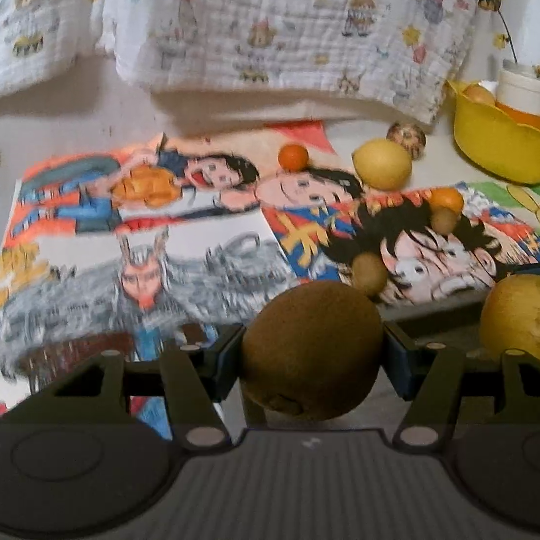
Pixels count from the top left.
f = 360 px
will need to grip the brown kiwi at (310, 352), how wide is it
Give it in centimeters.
Best guess: 5.3cm.
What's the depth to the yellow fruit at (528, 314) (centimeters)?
Its depth is about 14.7cm.
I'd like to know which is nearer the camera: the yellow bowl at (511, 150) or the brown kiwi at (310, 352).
The nearer one is the brown kiwi.
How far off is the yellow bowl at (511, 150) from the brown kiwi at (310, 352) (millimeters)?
About 418mm apart.
